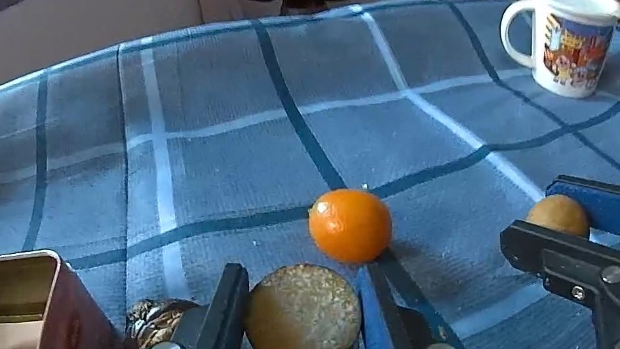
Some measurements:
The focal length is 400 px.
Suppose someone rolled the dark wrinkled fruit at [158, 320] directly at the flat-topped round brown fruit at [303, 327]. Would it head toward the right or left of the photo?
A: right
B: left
A
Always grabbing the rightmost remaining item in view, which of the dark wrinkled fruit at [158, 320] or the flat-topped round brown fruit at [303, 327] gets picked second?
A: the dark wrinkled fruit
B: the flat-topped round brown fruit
A
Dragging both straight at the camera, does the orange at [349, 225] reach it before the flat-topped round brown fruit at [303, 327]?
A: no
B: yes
A
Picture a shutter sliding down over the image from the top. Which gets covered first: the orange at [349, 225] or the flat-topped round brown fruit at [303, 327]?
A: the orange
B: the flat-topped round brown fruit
A
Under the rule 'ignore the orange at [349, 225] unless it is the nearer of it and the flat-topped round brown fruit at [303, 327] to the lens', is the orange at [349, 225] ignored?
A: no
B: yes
B
